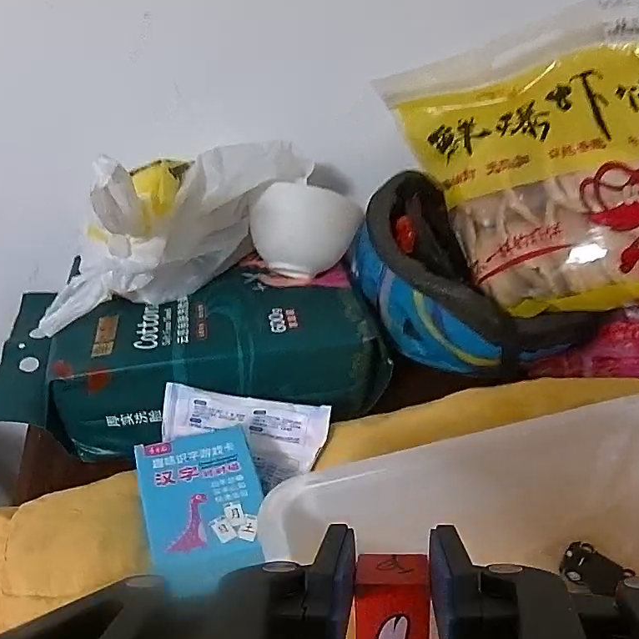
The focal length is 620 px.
Would a student be correct in claiming the camera is closer to the red cube at pixel (392, 606) than to the black toy car?
Yes.
To push the green cotton pack toward the red cube at pixel (392, 606), should I put my hand on the left or right side of the green cotton pack, as seen from the camera?
Left.
If this photo were printed as a transparency, would the green cotton pack appear on the right or left when viewed face-up?
Left.
After a quarter turn counterclockwise, is the black toy car below or above the red cube at pixel (392, 606)?
Above.
